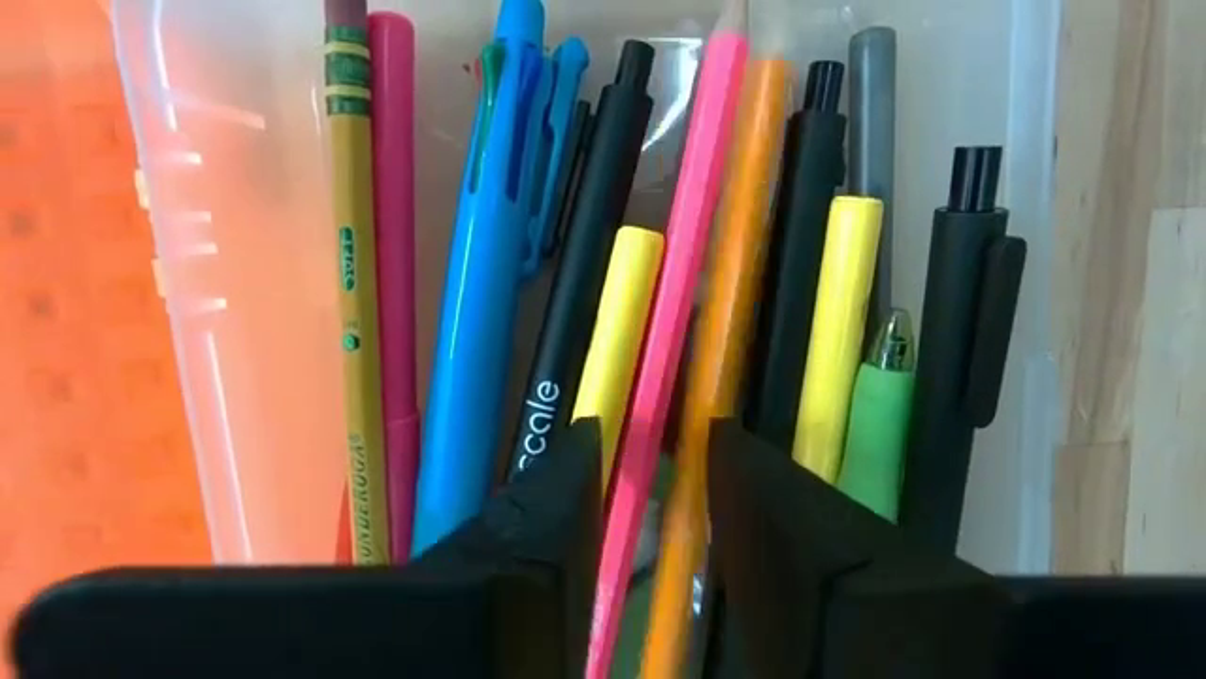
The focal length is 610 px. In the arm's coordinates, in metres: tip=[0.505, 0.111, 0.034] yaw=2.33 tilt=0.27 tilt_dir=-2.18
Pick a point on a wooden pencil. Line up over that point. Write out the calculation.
Wooden pencil: pixel (349, 283)
Where the gripper would land: (663, 451)
Gap right in the image ≈ -0.057 m
Gap up in the image ≈ 0.030 m
Image right, in the arm's axes = (cos(yaw), sin(yaw)) = (cos(2.33), sin(2.33)) = (-0.688, 0.725)
Image up, in the arm's axes = (-sin(yaw), cos(yaw)) = (-0.725, -0.688)
Move = gap right × image right + gap up × image up = -0.057 × (-0.688, 0.725) + 0.030 × (-0.725, -0.688) = (0.017, -0.062) m
New position = tip + move = (0.505, 0.111) + (0.017, -0.062) = (0.522, 0.049) m
Length of the move = √(0.017² + (-0.062)²) = 0.064 m
Lined up before moving (within 0.02 m)? 0.064 ≥ 0.02, so no
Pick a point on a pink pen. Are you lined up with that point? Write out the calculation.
Pink pen: pixel (664, 323)
Where the gripper would land: (663, 451)
Gap right in the image ≈ -0.001 m
Gap up in the image ≈ 0.023 m
Image right, in the arm's axes = (cos(yaw), sin(yaw)) = (cos(2.33), sin(2.33)) = (-0.688, 0.725)
Image up, in the arm's axes = (-sin(yaw), cos(yaw)) = (-0.725, -0.688)
Move = gap right × image right + gap up × image up = -0.001 × (-0.688, 0.725) + 0.023 × (-0.725, -0.688) = (-0.016, -0.017) m
New position = tip + move = (0.505, 0.111) + (-0.016, -0.017) = (0.489, 0.094) m
Length of the move = √((-0.016)² + (-0.017)²) = 0.023 m
Lined up (within 0.02 m)? 0.023 ≥ 0.02, so no
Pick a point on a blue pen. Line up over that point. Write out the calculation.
Blue pen: pixel (479, 283)
Where the gripper would land: (663, 451)
Gap right in the image ≈ -0.033 m
Gap up in the image ≈ 0.030 m
Image right, in the arm's axes = (cos(yaw), sin(yaw)) = (cos(2.33), sin(2.33)) = (-0.688, 0.725)
Image up, in the arm's axes = (-sin(yaw), cos(yaw)) = (-0.725, -0.688)
Move = gap right × image right + gap up × image up = -0.033 × (-0.688, 0.725) + 0.030 × (-0.725, -0.688) = (0.001, -0.045) m
New position = tip + move = (0.505, 0.111) + (0.001, -0.045) = (0.506, 0.066) m
Length of the move = √(0.001² + (-0.045)²) = 0.045 m
Lined up before moving (within 0.02 m)? 0.045 ≥ 0.02, so no
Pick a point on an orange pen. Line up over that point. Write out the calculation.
Orange pen: pixel (732, 264)
Where the gripper would land: (663, 451)
Gap right in the image ≈ 0.011 m
Gap up in the image ≈ 0.034 m
Image right, in the arm's axes = (cos(yaw), sin(yaw)) = (cos(2.33), sin(2.33)) = (-0.688, 0.725)
Image up, in the arm's axes = (-sin(yaw), cos(yaw)) = (-0.725, -0.688)
Move = gap right × image right + gap up × image up = 0.011 × (-0.688, 0.725) + 0.034 × (-0.725, -0.688) = (-0.032, -0.015) m
New position = tip + move = (0.505, 0.111) + (-0.032, -0.015) = (0.473, 0.096) m
Length of the move = √((-0.032)² + (-0.015)²) = 0.035 m
Lined up before moving (within 0.02 m)? 0.035 ≥ 0.02, so no
